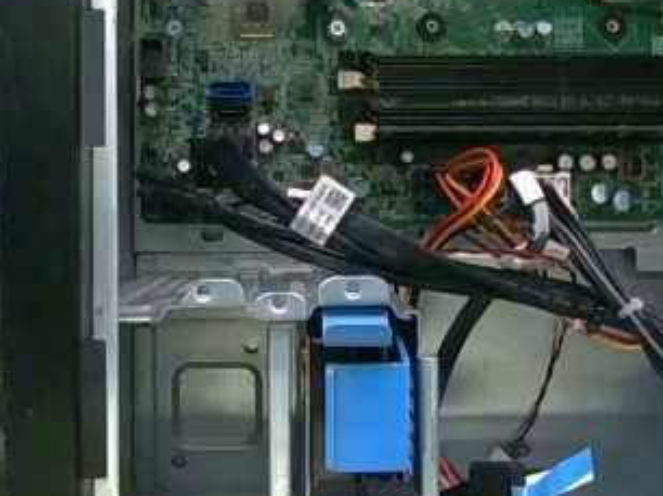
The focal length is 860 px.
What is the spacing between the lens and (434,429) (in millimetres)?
224

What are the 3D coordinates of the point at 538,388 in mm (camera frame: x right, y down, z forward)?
(88, 60, 376)

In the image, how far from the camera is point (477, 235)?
298 mm

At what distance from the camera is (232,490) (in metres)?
0.367

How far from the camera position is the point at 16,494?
7.57 inches

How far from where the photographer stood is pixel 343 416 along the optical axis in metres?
0.213

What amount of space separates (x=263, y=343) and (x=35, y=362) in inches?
7.02

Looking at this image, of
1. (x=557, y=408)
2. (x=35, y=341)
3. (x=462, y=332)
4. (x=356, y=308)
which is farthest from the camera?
(x=557, y=408)

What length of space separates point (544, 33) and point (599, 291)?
109 millimetres

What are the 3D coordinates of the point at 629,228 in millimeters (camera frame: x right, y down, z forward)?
(126, -9, 367)

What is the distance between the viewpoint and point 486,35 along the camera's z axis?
35.0cm

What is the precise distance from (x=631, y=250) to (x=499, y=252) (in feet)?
0.323

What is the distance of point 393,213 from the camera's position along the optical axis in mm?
351

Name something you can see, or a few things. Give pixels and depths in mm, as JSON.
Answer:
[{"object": "cage walls", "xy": [191, 419], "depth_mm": 365}]

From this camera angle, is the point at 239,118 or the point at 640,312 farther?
the point at 239,118

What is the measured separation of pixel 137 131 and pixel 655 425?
253 millimetres

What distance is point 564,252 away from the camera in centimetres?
30.5

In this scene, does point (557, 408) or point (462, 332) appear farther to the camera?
point (557, 408)
